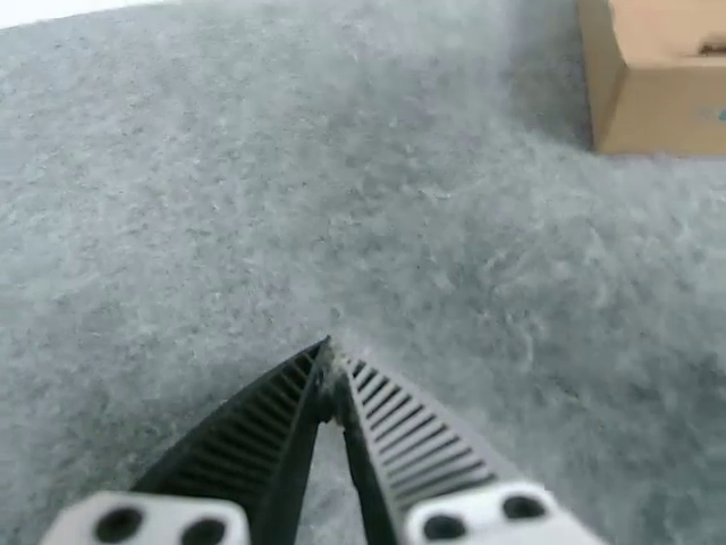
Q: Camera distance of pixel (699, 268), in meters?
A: About 0.201 m from the camera.
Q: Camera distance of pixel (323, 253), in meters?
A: About 0.231 m from the camera.
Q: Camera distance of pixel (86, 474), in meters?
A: About 0.190 m from the camera.
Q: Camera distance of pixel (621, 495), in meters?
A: About 0.162 m from the camera.
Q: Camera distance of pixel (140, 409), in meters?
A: About 0.201 m from the camera.
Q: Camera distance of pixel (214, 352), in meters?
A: About 0.210 m from the camera.
